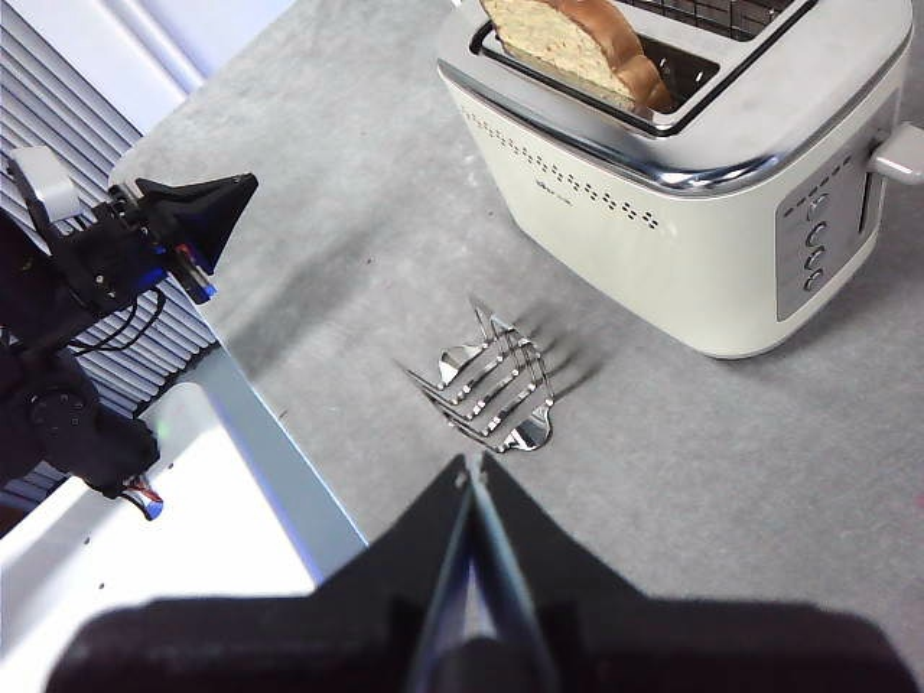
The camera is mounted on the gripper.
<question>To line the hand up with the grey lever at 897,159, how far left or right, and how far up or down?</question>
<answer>right 19.5 cm, up 4.3 cm</answer>
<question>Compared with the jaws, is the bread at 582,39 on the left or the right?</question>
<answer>right</answer>
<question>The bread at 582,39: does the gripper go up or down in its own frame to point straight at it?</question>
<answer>up</answer>
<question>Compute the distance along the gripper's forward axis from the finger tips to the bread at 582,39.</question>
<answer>23.0 cm</answer>
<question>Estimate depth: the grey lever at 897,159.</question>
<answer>30.1 cm</answer>
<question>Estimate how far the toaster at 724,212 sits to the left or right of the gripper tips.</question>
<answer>right 11.1 cm</answer>
